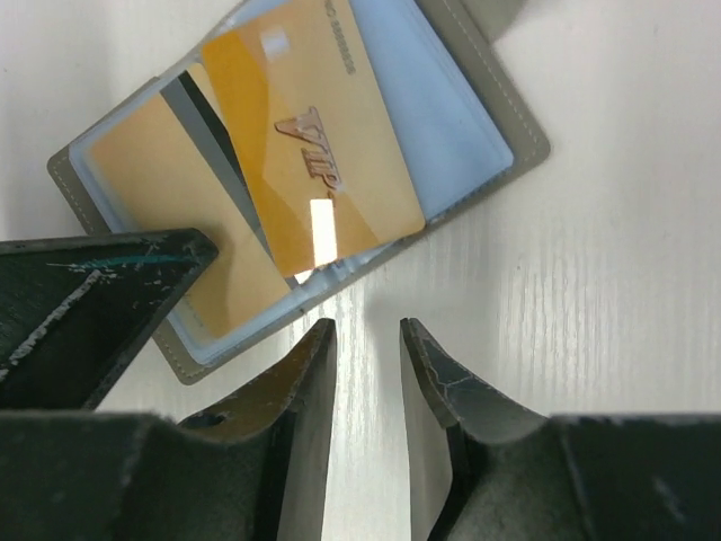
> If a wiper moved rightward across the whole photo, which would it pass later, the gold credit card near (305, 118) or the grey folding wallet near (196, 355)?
the gold credit card
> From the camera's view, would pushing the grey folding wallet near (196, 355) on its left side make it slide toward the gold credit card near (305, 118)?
yes
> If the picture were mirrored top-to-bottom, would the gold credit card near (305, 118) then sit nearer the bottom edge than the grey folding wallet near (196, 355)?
yes
